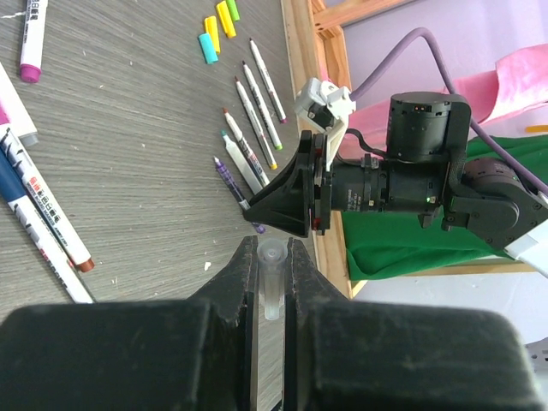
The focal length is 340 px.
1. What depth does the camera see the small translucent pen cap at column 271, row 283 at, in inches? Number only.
4.7
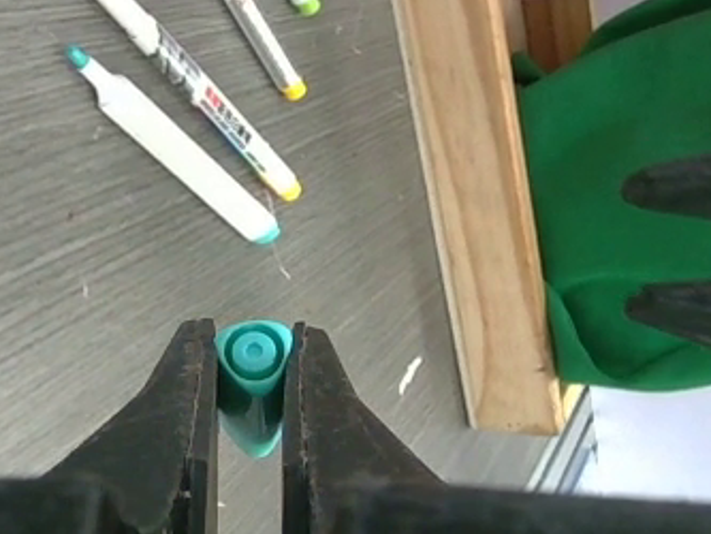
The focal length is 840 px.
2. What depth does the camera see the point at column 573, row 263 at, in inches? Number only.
18.5
